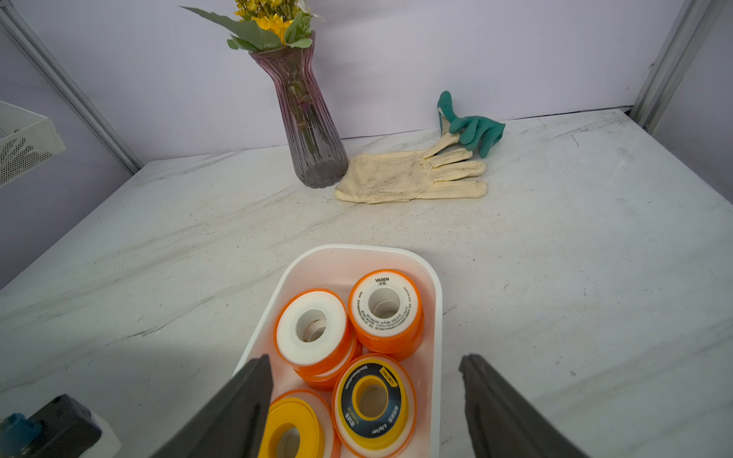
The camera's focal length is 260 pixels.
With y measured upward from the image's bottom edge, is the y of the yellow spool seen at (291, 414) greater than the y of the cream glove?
no
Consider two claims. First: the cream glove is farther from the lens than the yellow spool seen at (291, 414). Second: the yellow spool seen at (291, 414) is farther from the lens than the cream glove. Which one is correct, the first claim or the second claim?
the first claim
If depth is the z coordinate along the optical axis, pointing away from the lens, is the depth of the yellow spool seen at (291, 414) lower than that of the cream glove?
yes
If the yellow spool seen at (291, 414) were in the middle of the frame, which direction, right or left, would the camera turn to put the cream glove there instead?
right
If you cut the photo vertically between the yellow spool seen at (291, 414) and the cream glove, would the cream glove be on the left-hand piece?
no
